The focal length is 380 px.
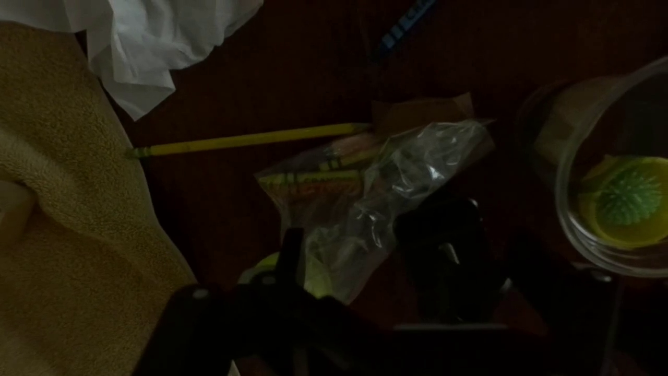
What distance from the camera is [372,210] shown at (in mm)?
223

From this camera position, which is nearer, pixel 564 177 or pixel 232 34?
pixel 564 177

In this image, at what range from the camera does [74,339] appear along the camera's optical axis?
334 mm

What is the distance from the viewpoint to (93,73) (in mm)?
255

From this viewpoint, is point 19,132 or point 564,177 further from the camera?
point 19,132

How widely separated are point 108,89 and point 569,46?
298mm

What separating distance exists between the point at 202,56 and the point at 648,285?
1.184 feet

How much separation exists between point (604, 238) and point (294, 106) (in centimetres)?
21.7

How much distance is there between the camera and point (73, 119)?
0.866 ft

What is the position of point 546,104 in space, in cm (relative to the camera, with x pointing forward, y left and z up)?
(22.5, -12.3, 5.1)

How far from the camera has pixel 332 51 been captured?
0.245m

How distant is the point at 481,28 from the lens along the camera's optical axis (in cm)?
23.4

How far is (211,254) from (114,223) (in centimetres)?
7.3

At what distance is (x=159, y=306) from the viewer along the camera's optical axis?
315mm

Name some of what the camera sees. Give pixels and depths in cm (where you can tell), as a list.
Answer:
- black clamp (441, 229): 21.6 cm
- clear bowl (566, 182)
- plastic bag (375, 209): 22.2 cm
- pencil (250, 139): 26.8 cm

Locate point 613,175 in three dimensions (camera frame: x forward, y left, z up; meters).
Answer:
(0.230, -0.166, 0.009)

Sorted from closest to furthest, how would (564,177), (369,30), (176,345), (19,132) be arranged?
(176,345), (564,177), (369,30), (19,132)

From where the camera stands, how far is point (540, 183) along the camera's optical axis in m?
0.268
